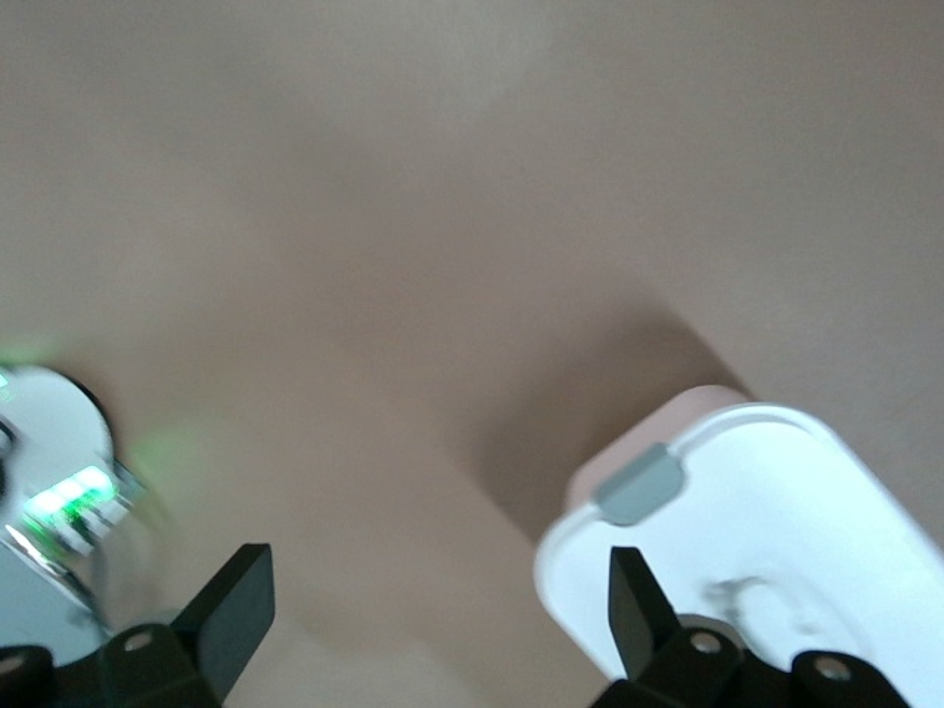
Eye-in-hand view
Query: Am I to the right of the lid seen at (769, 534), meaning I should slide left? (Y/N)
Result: N.
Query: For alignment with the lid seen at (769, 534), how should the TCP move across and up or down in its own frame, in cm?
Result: Right by 21 cm, then down by 8 cm.
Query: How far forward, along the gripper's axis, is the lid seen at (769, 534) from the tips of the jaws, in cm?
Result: 22 cm.
